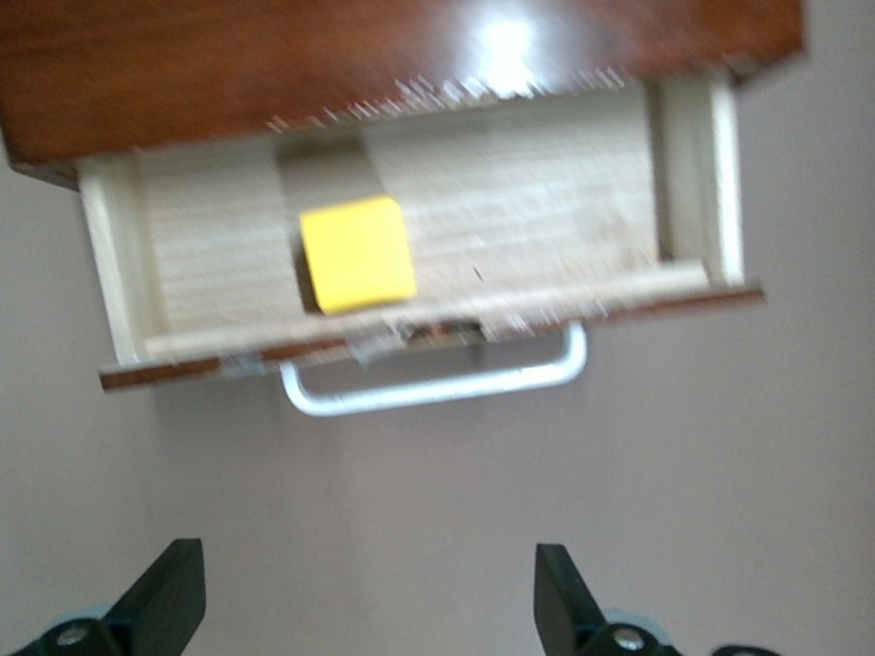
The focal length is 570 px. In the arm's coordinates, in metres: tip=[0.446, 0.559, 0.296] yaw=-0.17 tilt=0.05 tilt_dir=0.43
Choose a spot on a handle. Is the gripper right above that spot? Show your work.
Handle: at (436, 388)
Where the gripper would land: (380, 393)
Offset right in the picture ~ 0.036 m
Offset up in the picture ~ 0.020 m
Picture right, in the arm's axes = (cos(yaw), sin(yaw)) = (cos(-0.17), sin(-0.17)) = (0.986, -0.169)
Picture up, in the arm's axes = (-sin(yaw), cos(yaw)) = (0.169, 0.986)
Move = offset right * picture right + offset up * picture up = 0.036 * (0.986, -0.169) + 0.020 * (0.169, 0.986) = (0.039, 0.014) m
Goal = tip + move = (0.446, 0.559) + (0.039, 0.014) = (0.485, 0.573) m
Length of the move = sqrt(0.039**2 + 0.014**2) = 0.041 m
Lined up (within 0.02 m)? 0.041 >= 0.02, so no
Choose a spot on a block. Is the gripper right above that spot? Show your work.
Block: at (356, 252)
Where the gripper would land: (380, 393)
Offset right in the picture ~ -0.009 m
Offset up in the picture ~ 0.099 m
Picture right, in the arm's axes = (cos(yaw), sin(yaw)) = (cos(-0.17), sin(-0.17)) = (0.986, -0.169)
Picture up, in the arm's axes = (-sin(yaw), cos(yaw)) = (0.169, 0.986)
Move = offset right * picture right + offset up * picture up = -0.009 * (0.986, -0.169) + 0.099 * (0.169, 0.986) = (0.008, 0.099) m
Goal = tip + move = (0.446, 0.559) + (0.008, 0.099) = (0.454, 0.658) m
Length of the move = sqrt(0.008**2 + 0.099**2) = 0.099 m
Lined up (within 0.02 m)? 0.099 >= 0.02, so no
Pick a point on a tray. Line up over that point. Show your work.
Tray: at (525, 204)
Where the gripper would land: (380, 393)
Offset right in the picture ~ 0.090 m
Offset up in the picture ~ 0.131 m
Picture right, in the arm's axes = (cos(yaw), sin(yaw)) = (cos(-0.17), sin(-0.17)) = (0.986, -0.169)
Picture up, in the arm's axes = (-sin(yaw), cos(yaw)) = (0.169, 0.986)
Move = offset right * picture right + offset up * picture up = 0.090 * (0.986, -0.169) + 0.131 * (0.169, 0.986) = (0.111, 0.114) m
Goal = tip + move = (0.446, 0.559) + (0.111, 0.114) = (0.557, 0.673) m
Length of the move = sqrt(0.111**2 + 0.114**2) = 0.159 m
Already lined up (within 0.02 m)? 0.159 >= 0.02, so no
